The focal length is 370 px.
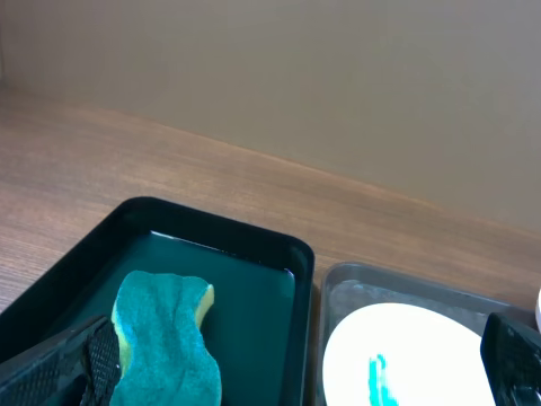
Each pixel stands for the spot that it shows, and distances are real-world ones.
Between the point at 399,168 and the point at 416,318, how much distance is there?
31.7 centimetres

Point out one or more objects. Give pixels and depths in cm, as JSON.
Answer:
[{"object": "sponge", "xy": [165, 337], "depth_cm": 24.4}]

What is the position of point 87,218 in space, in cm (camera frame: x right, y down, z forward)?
(-18.4, 1.6, 38.4)

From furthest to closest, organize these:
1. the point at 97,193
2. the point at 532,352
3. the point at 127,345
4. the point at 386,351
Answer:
the point at 97,193 > the point at 386,351 > the point at 127,345 > the point at 532,352

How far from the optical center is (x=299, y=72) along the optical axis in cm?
54.3

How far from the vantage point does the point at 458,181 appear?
1.899 ft

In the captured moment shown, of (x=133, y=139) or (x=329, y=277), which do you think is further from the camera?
(x=133, y=139)

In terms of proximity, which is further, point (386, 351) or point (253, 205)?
point (253, 205)

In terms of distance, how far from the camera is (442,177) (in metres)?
0.582

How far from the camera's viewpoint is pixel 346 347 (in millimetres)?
289

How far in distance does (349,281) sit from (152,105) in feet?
1.417

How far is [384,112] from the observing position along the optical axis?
0.548m

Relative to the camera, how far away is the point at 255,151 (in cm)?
61.8

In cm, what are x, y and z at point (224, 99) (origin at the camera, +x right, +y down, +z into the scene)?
(-7.0, -16.2, 58.5)

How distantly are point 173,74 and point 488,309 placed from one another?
0.539 m

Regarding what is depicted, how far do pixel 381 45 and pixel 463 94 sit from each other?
0.142 meters

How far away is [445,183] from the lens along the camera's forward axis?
585 mm

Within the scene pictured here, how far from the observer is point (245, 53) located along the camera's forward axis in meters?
0.545
